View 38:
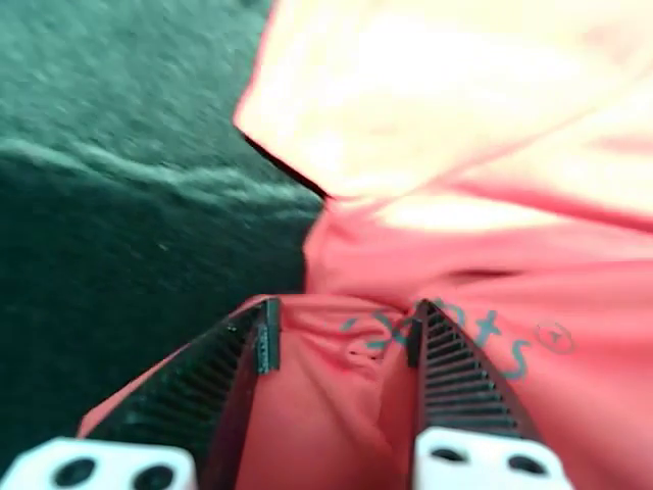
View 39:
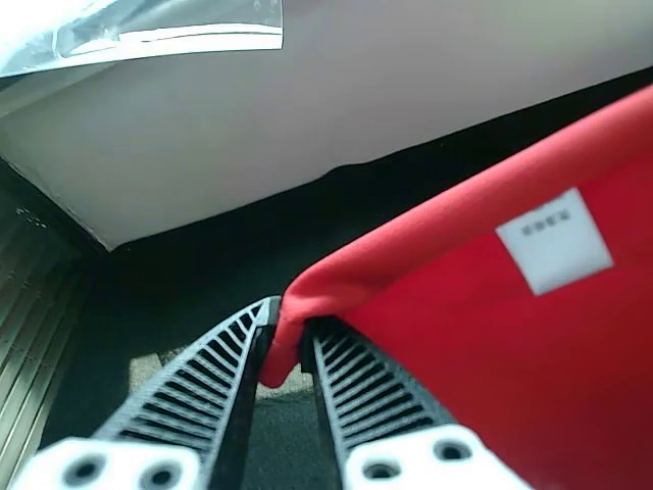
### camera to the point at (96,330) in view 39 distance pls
around 30.4 inches

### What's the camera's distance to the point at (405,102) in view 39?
around 25.2 inches

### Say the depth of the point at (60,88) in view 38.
around 6.3 inches

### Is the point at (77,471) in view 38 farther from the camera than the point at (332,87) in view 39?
no

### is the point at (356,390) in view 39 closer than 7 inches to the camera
yes

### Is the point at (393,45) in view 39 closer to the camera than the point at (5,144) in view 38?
no

